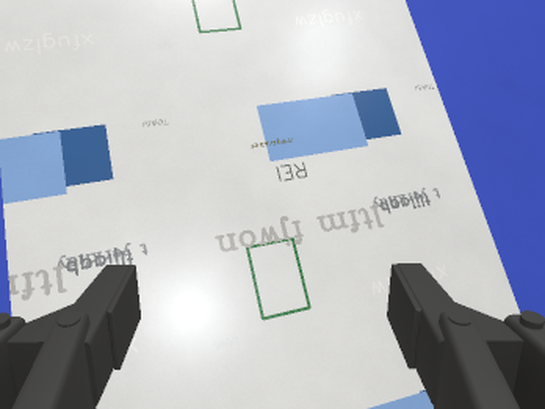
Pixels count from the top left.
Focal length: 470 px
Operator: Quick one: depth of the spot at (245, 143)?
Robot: 21.5 cm
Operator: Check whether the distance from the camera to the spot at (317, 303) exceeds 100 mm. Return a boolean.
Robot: true
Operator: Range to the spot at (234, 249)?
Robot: 20.1 cm
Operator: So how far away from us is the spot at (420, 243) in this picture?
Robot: 21.9 cm
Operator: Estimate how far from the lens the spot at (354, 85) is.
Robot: 23.5 cm
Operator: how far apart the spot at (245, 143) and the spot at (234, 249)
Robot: 4.9 cm
